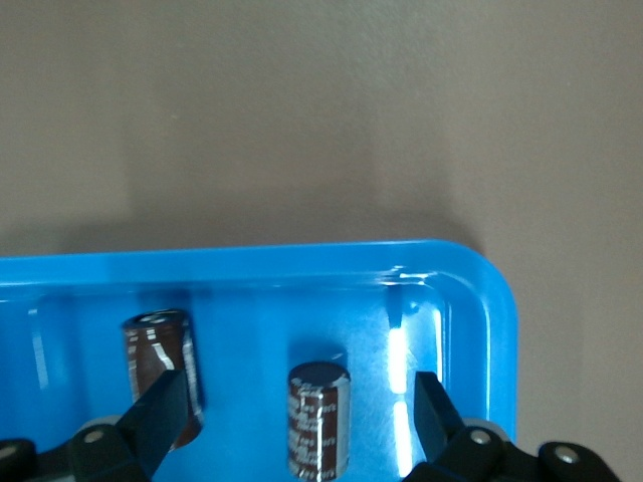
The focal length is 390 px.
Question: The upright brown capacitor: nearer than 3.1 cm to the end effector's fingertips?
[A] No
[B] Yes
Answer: [B]

